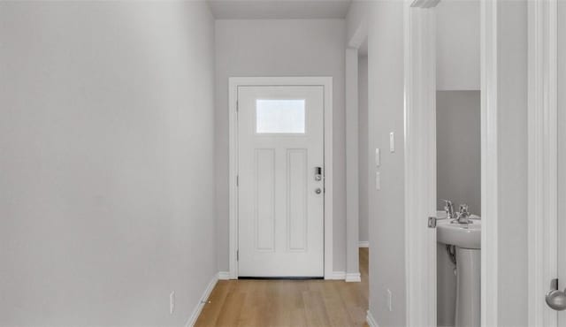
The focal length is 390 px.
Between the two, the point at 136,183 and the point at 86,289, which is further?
the point at 136,183

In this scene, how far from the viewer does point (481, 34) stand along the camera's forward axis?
1279 millimetres

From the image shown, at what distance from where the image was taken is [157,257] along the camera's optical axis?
2104 mm

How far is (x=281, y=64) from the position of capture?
3.91m

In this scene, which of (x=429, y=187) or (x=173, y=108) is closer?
(x=429, y=187)

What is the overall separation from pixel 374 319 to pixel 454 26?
211 cm

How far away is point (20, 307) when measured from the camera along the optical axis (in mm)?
987

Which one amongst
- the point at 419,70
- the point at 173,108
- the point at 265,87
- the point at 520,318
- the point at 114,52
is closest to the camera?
the point at 520,318

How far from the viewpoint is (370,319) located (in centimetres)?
282

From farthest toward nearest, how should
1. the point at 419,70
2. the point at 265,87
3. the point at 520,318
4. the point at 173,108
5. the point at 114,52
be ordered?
the point at 265,87 → the point at 173,108 → the point at 419,70 → the point at 114,52 → the point at 520,318

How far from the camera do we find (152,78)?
205 centimetres

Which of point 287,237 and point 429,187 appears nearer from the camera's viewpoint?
point 429,187

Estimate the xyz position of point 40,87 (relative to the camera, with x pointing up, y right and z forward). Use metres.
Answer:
(0.21, -0.67, 1.08)

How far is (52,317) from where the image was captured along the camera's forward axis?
1.12m

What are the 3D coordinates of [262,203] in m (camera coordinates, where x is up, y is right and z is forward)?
(-0.40, -0.21, 3.94)

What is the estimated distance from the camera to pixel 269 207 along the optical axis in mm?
3934

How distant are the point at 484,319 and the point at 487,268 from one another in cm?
18

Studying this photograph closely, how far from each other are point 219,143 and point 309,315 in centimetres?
185

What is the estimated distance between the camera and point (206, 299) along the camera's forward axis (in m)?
3.32

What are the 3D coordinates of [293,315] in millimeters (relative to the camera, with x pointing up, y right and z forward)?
(-1151, 77, 2990)

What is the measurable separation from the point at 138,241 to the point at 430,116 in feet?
5.06

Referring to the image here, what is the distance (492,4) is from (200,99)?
241 centimetres

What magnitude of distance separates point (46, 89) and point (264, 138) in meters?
2.85
